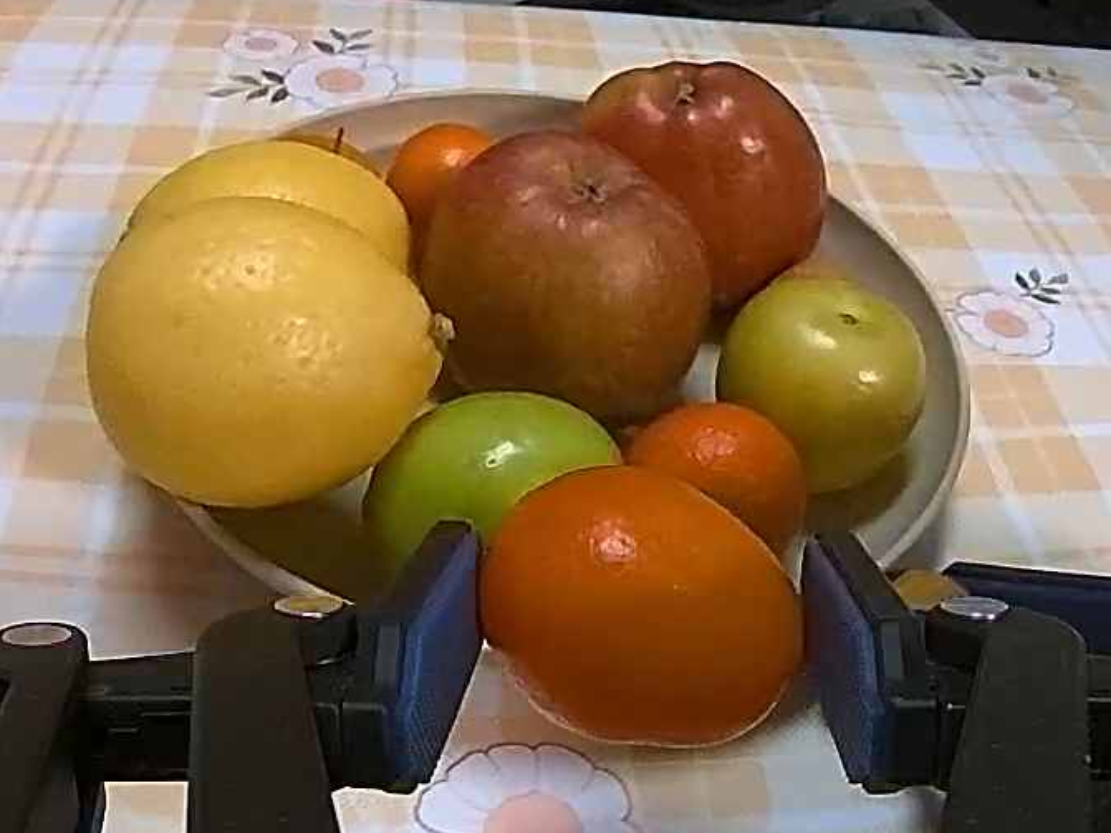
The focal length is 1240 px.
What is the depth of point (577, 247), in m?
0.253
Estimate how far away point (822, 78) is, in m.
0.463
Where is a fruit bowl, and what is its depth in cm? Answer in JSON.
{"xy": [297, 547], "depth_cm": 21.8}
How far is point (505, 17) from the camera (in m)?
0.472
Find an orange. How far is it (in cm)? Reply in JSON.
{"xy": [646, 623], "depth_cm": 13.6}
